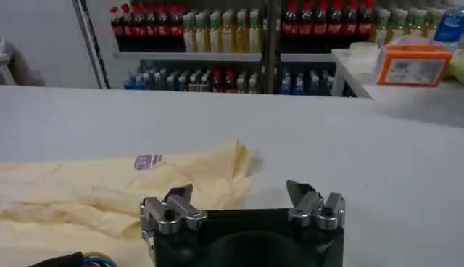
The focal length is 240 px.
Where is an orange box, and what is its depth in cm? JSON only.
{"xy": [411, 65], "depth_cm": 62.6}
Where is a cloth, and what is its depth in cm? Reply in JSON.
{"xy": [69, 201], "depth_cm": 31.9}
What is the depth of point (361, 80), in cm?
70.6
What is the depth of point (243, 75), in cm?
142.8
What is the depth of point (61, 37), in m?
2.103
